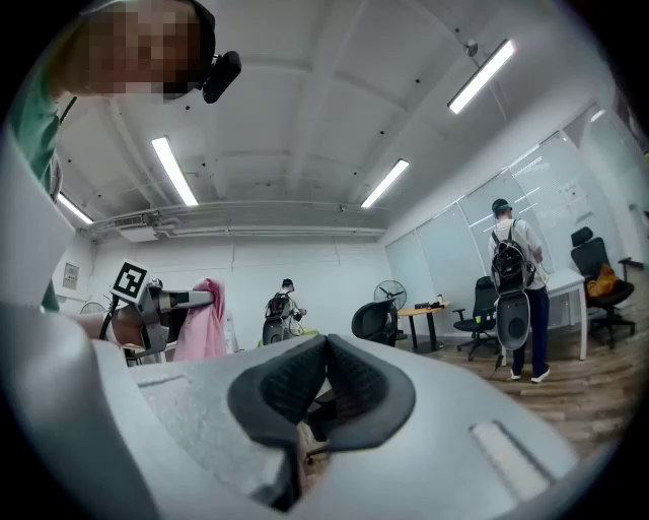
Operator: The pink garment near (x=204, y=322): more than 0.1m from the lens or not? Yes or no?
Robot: Yes
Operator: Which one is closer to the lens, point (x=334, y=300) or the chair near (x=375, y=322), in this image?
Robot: The chair near (x=375, y=322)
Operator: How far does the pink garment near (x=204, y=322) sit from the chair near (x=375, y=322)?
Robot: 0.74m
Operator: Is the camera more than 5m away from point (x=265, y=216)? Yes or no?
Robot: No
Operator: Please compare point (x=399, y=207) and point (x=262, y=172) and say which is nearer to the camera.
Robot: Point (x=262, y=172)
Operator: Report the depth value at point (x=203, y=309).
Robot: 0.25m
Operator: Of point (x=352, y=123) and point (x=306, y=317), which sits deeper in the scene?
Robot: Point (x=306, y=317)
